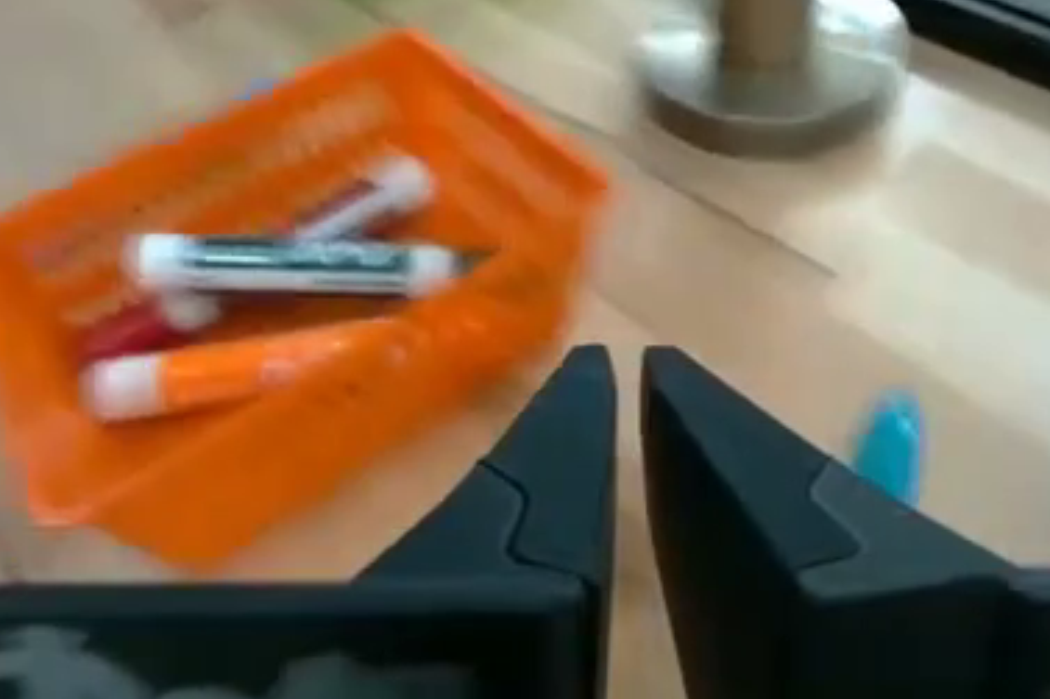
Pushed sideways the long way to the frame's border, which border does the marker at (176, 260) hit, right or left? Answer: Right
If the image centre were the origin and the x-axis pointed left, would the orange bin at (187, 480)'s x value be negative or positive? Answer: Positive
